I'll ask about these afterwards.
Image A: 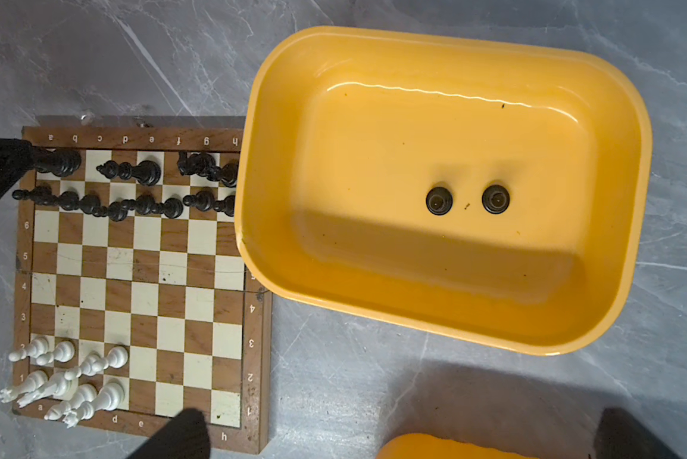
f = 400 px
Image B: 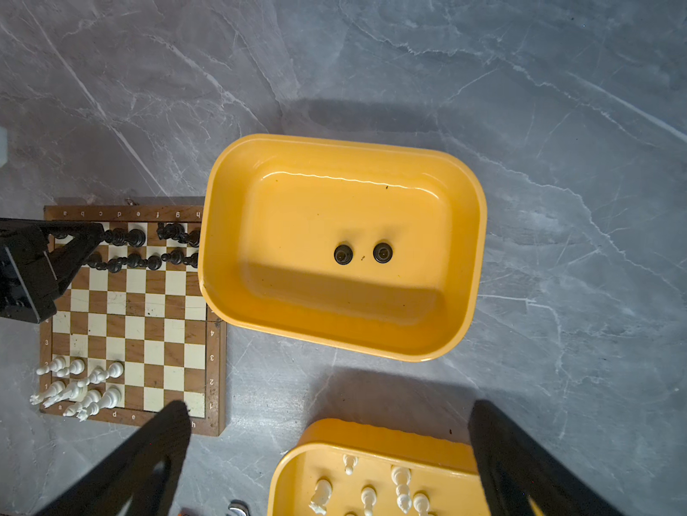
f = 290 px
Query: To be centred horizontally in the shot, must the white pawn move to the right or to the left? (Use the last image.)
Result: Right.
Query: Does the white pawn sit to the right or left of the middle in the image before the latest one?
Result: Left.
